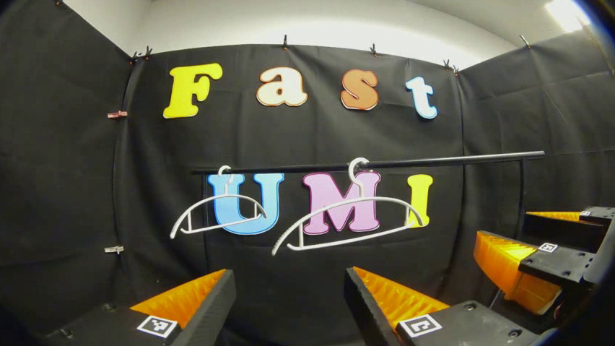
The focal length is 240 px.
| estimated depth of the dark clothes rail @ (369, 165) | 0.483 m. |
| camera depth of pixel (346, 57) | 1.086 m. |
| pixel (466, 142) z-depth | 1.117 m. |
